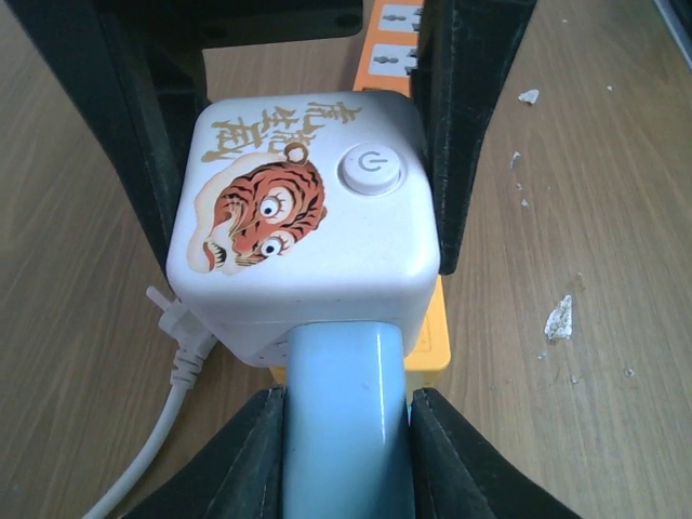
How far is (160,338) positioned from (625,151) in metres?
0.317

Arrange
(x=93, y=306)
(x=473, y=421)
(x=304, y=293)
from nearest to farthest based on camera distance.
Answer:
(x=304, y=293)
(x=473, y=421)
(x=93, y=306)

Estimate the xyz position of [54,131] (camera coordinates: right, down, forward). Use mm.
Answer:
(-224, -103, 325)

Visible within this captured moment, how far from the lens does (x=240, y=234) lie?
0.087 m

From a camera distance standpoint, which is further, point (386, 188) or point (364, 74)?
point (364, 74)

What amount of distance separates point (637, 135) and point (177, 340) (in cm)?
32.5

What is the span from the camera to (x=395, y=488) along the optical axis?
0.080 meters

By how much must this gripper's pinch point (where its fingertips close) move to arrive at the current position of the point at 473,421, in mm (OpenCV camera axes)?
(62, 43, 112)

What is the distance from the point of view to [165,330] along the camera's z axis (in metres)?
0.234

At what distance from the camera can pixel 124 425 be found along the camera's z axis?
216mm

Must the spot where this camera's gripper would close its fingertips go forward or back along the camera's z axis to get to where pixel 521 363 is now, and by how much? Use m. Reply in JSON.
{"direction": "forward", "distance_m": 0.123}

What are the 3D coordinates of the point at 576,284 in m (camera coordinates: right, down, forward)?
(0.131, 0.012, 0.238)

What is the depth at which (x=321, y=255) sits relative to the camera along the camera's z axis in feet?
0.276

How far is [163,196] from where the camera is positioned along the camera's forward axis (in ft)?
0.305

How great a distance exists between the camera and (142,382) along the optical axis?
22.6cm

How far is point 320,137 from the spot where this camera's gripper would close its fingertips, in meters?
0.064

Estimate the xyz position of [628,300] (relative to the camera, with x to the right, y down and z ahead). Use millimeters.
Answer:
(157, 20, 232)

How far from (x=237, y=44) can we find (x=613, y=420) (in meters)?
0.229

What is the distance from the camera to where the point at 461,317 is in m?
0.233

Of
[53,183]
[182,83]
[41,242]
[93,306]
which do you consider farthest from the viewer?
[53,183]

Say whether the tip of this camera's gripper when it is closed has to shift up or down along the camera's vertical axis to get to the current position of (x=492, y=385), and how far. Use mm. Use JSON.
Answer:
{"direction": "down", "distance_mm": 27}

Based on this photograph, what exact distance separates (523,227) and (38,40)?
0.246 m

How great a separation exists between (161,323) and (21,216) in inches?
5.69

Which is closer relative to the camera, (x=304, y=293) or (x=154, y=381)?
(x=304, y=293)

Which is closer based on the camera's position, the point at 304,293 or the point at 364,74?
the point at 304,293

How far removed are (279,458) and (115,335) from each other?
0.639 ft

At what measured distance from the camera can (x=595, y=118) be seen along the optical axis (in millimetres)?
298
